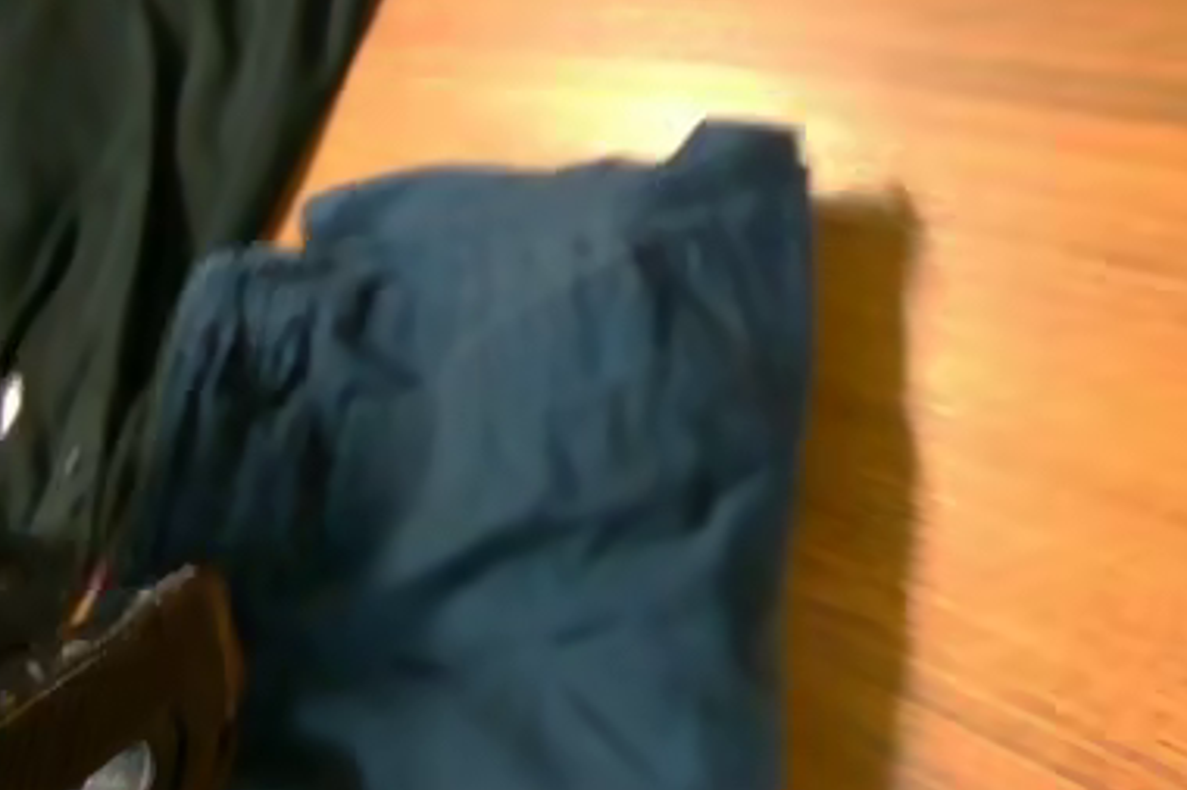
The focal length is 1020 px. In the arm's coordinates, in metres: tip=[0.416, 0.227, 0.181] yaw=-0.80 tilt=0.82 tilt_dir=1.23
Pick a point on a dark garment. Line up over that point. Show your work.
Dark garment: at (476, 473)
Where the gripper would land: (1069, 578)
Error right in the image ≈ -0.140 m
Error up in the image ≈ 0.026 m
Image right, in the arm's axes = (cos(yaw), sin(yaw)) = (cos(-0.80), sin(-0.80)) = (0.697, -0.717)
Image up, in the arm's axes = (-sin(yaw), cos(yaw)) = (0.717, 0.697)
Move = error right * image right + error up * image up = -0.140 * (0.697, -0.717) + 0.026 * (0.717, 0.697) = (-0.079, 0.119) m
Target = tip + move = (0.416, 0.227) + (-0.079, 0.119) = (0.337, 0.346) m
Length of the move = sqrt((-0.079)^2 + 0.119^2) = 0.143 m
Lined up before the move (within 0.02 m)? 0.143 >= 0.02, so no
